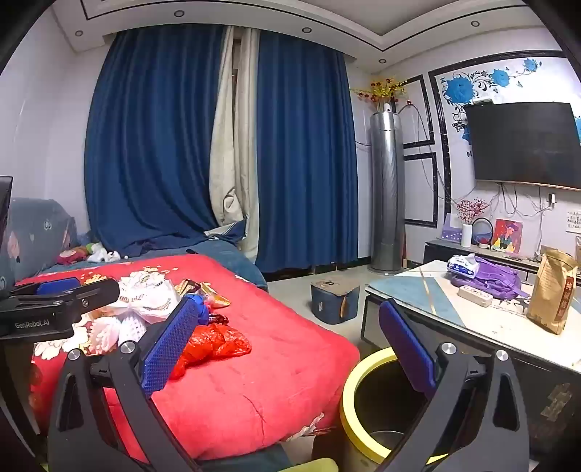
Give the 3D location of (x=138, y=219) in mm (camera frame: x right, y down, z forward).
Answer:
(-1172, -147, 1447)

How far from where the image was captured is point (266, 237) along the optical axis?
202.8 cm

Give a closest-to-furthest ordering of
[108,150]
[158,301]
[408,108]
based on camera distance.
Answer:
[158,301], [108,150], [408,108]

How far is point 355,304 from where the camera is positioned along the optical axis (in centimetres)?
139.4

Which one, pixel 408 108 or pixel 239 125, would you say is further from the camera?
pixel 408 108

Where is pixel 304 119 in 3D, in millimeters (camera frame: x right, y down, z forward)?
(155, -1195, 2011)

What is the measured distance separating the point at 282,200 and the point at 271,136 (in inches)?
23.88

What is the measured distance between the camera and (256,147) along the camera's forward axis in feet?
6.21

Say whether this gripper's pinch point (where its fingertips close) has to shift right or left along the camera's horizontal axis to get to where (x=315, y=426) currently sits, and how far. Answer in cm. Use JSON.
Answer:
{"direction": "right", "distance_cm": 3.5}

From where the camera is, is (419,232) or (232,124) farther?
(419,232)

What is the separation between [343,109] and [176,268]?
229.6 cm

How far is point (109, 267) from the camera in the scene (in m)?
0.56

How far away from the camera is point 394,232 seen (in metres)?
2.21

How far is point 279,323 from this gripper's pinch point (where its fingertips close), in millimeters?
252

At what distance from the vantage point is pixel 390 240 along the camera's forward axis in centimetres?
223.3

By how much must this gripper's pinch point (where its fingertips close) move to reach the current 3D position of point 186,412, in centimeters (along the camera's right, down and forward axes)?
(-10.8, 14.3, 3.0)

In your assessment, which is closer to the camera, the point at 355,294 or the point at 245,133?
the point at 355,294

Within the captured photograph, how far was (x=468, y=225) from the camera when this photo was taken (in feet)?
4.74

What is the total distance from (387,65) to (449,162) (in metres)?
1.59

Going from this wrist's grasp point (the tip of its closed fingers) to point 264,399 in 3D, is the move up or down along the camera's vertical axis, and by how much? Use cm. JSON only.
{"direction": "down", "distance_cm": 14.3}

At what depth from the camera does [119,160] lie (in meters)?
1.33

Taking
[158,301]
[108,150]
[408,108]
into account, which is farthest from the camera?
[408,108]

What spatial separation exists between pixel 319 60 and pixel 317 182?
1507 millimetres

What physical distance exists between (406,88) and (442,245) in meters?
1.92

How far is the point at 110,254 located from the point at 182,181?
0.85m

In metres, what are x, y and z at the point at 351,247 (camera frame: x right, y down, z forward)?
(0.683, 0.100, 2.383)

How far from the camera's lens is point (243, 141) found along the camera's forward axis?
1.75m
